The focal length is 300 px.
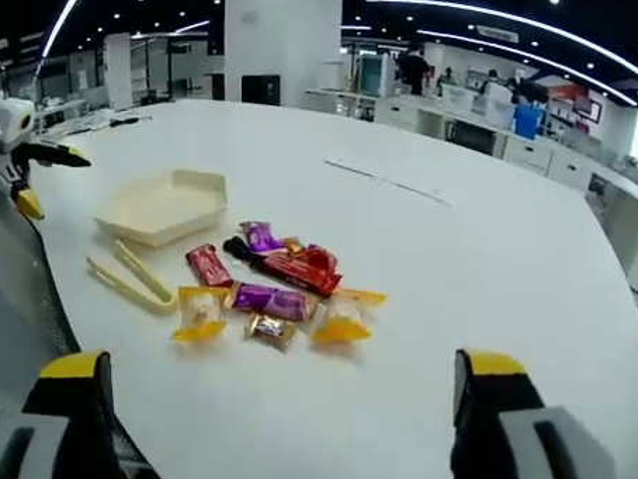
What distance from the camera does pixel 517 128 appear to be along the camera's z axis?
1.889 m

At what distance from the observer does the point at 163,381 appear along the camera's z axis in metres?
0.191

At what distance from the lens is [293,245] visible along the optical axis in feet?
1.144

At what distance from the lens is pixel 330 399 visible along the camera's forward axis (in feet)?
0.660

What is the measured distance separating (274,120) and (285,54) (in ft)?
7.034

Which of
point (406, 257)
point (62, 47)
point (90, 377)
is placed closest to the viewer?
point (90, 377)

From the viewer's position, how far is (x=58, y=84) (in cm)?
357.5

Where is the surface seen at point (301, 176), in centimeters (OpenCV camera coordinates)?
(-3.4, -12.5, 57.7)

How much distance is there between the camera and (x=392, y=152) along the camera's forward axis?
0.796 meters

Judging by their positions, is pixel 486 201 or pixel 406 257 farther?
pixel 486 201

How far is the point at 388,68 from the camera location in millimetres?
2184

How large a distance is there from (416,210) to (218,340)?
1.269 feet

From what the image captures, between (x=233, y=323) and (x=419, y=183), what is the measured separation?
0.494 metres

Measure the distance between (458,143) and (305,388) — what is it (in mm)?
3452

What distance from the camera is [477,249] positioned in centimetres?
39.8

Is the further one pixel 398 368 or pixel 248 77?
pixel 248 77

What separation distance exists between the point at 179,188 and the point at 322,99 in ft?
10.323

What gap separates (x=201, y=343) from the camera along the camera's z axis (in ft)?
0.758

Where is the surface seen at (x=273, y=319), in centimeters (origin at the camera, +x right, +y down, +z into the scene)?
(-4.0, 7.3, 25.8)

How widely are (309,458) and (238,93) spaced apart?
11.945 ft

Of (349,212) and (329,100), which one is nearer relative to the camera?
(349,212)

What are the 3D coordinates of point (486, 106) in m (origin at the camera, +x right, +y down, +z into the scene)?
(1.422, -1.062, 1.980)

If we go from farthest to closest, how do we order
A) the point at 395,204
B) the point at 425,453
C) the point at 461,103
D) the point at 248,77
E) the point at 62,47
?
the point at 62,47 > the point at 248,77 > the point at 461,103 > the point at 395,204 > the point at 425,453
